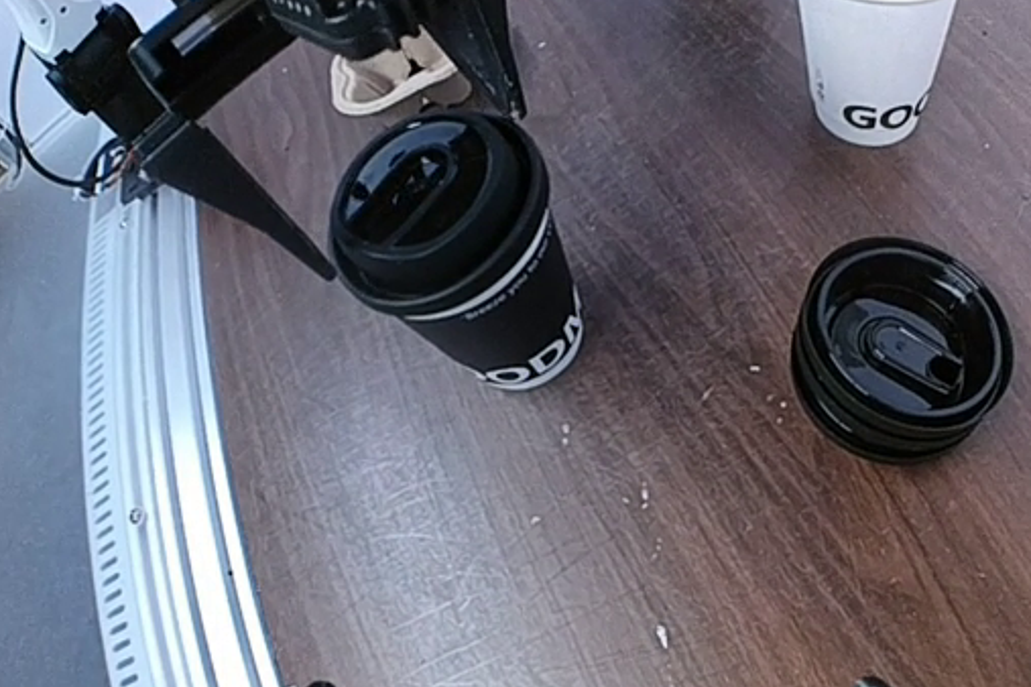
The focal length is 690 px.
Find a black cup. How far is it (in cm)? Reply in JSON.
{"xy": [444, 240], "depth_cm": 22.8}
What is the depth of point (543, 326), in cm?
28.6
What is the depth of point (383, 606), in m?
0.301
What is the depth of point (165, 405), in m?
0.389
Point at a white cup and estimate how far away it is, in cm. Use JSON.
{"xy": [873, 39], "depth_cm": 27.0}
